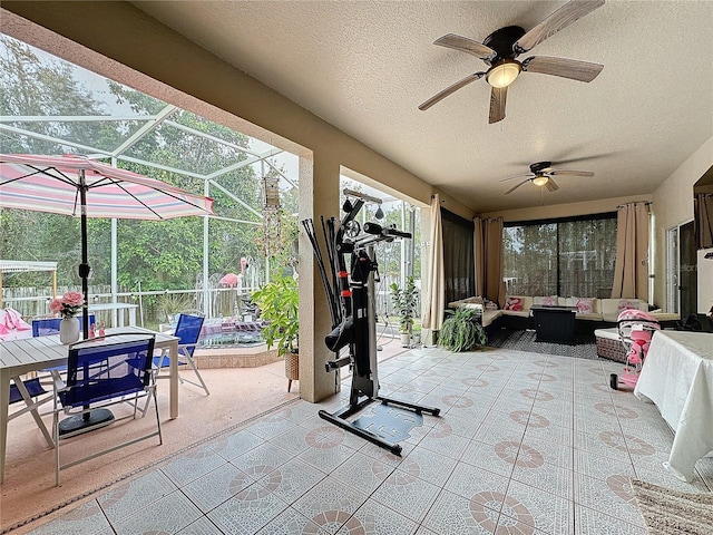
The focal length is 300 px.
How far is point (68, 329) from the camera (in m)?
2.343
